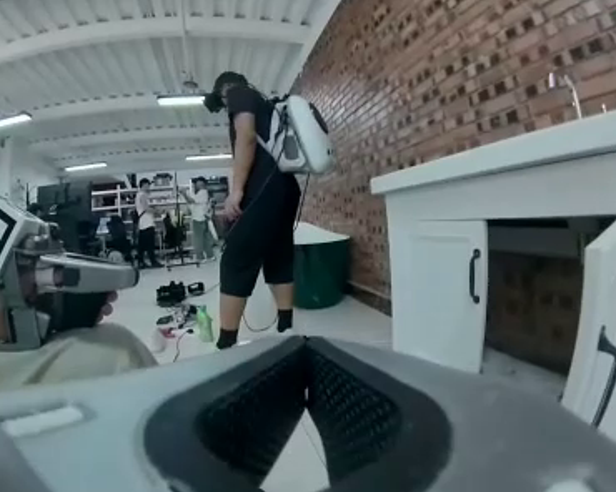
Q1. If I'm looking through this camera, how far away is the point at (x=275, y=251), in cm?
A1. 130.6 cm.

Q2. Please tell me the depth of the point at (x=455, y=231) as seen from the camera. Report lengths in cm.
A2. 55.2 cm.

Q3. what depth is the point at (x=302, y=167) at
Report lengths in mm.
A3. 1098 mm.

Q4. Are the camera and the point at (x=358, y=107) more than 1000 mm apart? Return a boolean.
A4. True

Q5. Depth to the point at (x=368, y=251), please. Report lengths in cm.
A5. 180.9 cm.

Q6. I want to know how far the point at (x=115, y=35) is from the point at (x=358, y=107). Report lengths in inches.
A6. 98.3 in.

